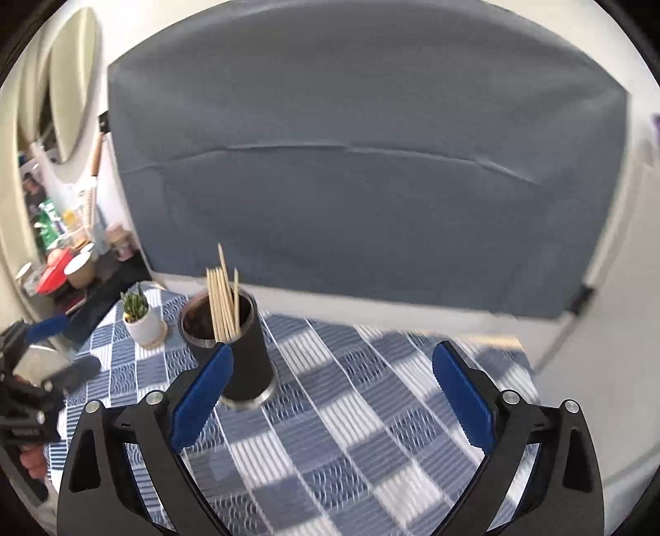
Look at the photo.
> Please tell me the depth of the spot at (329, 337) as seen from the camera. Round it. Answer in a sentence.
It's about 18 inches away.
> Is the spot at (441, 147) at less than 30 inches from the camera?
Yes
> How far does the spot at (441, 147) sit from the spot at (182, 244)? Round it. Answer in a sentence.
It's about 23 inches.
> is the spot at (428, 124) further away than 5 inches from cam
Yes
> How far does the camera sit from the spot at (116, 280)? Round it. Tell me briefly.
About 20 inches.
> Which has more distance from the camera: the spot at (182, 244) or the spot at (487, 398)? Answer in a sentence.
It's the spot at (182, 244).
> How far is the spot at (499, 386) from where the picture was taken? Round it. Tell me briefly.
14 inches.
